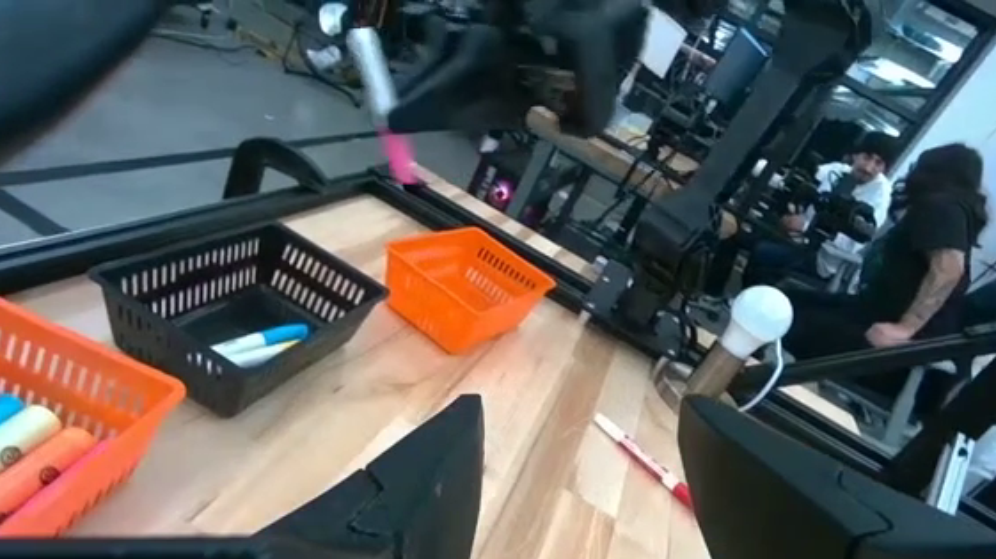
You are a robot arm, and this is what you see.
1. In standard image pixel coordinates, would the check x(the pink marker at <624, 440>) < x(the yellow marker at <31, 426>) pass?
no
2. If the pink marker at <624, 440> were picked up and set down right beside the yellow marker at <31, 426>, would it have moved mostly away from the camera or toward the camera?
toward the camera
3. If the picture were mirrored vertically, on which side of the pink marker at <624, 440> would the yellow marker at <31, 426> show up, left or right?
left
